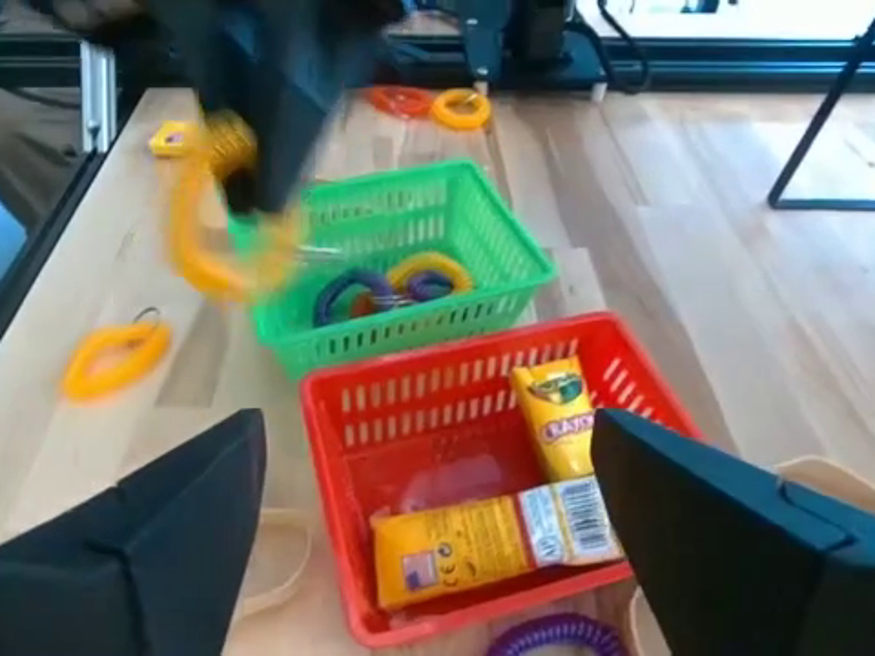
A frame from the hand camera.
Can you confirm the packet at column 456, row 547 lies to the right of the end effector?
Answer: yes
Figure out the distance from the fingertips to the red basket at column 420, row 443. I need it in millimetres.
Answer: 188 mm
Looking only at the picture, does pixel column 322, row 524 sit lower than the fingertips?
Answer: yes
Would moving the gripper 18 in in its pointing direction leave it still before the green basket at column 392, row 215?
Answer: no
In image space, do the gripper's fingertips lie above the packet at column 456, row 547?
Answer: yes
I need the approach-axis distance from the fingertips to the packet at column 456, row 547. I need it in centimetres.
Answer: 9.3 cm
